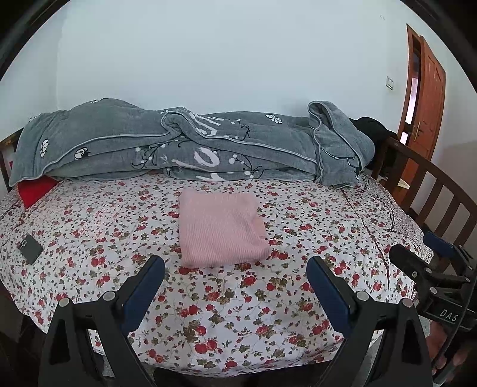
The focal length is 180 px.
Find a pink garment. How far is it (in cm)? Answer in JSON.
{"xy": [222, 227], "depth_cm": 40.6}
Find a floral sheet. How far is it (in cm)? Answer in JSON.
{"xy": [238, 313], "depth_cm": 29.9}
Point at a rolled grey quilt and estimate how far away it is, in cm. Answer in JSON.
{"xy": [191, 145], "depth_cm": 63.4}
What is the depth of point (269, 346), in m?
0.268
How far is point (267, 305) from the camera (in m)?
0.310
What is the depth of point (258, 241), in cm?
37.3
